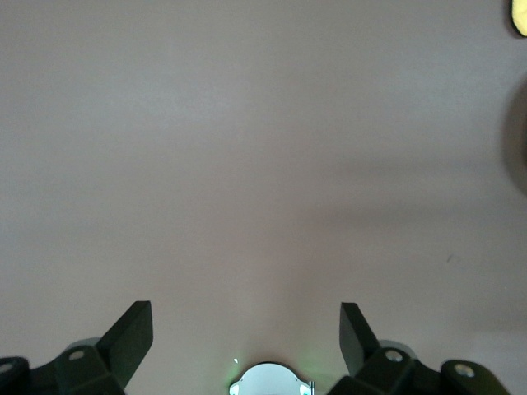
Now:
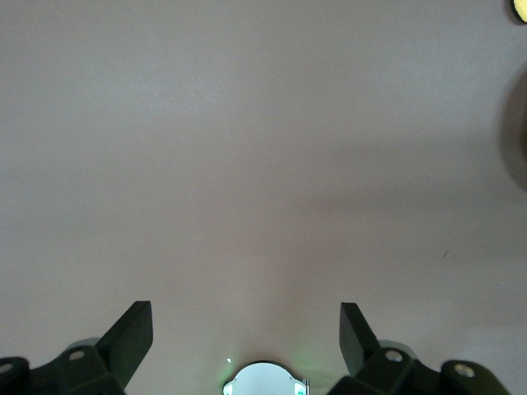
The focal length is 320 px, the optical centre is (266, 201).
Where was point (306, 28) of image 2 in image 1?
[316, 39]
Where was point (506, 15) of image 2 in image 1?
[506, 29]
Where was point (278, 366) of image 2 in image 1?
[284, 367]
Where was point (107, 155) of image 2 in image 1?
[124, 156]
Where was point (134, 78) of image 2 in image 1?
[153, 84]
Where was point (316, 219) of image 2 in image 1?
[323, 221]
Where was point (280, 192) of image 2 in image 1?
[289, 194]
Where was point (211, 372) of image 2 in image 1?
[217, 372]
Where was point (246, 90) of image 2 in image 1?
[258, 96]
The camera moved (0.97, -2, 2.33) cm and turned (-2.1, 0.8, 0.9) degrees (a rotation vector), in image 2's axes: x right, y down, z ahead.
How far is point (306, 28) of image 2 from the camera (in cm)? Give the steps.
Match in image 1: (316, 39)
Lens distortion: small
With the camera's turn undone = (316, 39) rotated by (2.1, -0.8, -0.9) degrees = (310, 24)
Disparity in x = 310 - 306 = 4 px, too small to triangulate
Depth by eye: about 53.9 cm
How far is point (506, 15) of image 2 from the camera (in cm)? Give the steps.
Match in image 1: (506, 29)
Lens distortion: small
With the camera's turn undone = (506, 29) rotated by (2.1, -0.8, -0.9) degrees = (501, 12)
Disparity in x = 501 - 506 = -5 px, too small to triangulate
Depth by eye: about 52.7 cm
